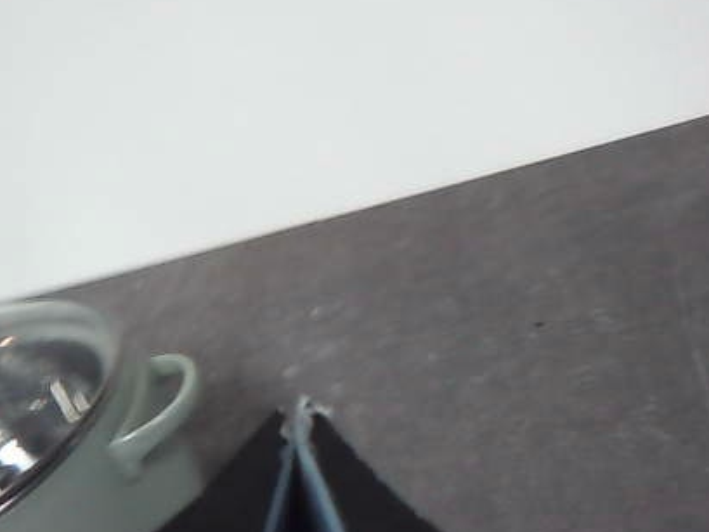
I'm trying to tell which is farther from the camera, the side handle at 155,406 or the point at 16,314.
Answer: The point at 16,314.
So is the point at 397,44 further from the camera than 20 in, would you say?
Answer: yep
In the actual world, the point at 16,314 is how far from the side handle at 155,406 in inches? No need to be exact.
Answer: It comes to 5 in.
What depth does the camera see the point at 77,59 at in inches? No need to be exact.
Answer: I'd say 29 in.
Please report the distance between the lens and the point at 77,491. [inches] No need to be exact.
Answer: The depth is 14 in.
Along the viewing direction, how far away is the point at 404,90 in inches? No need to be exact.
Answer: Depth: 30 in.
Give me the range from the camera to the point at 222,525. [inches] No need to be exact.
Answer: The point at 222,525 sits about 3 in away.
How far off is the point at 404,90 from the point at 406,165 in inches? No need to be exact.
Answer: roughly 3 in
